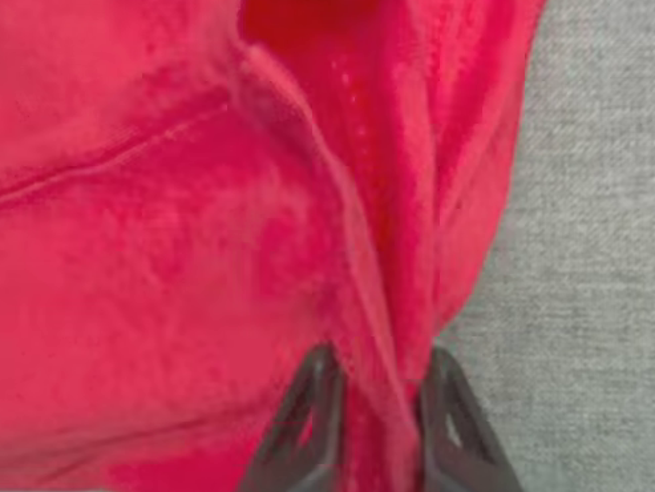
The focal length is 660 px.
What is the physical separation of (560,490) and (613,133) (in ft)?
0.207

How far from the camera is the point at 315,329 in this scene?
4.50 inches

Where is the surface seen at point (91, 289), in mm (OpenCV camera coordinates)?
(-47, 9, 131)

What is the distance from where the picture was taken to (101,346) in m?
0.128

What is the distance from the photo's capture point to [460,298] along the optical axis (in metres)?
0.113

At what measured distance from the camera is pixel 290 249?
116mm

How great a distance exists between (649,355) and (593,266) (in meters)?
0.018

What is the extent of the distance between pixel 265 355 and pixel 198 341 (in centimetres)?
1.4

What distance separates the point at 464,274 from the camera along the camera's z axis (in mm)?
113

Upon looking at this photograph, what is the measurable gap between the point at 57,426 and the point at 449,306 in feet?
0.263

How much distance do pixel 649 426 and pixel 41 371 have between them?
115mm

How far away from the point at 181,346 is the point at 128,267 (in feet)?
0.062

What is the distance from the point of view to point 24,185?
13.5 centimetres

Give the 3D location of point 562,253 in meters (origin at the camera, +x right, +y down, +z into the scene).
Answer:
(0.041, 0.001, 0.112)

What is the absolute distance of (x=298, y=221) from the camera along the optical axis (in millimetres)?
115

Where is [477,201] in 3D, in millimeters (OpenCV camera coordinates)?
(26, -8, 113)

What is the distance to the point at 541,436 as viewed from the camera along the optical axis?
0.112 metres

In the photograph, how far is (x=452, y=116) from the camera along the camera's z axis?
11.4cm
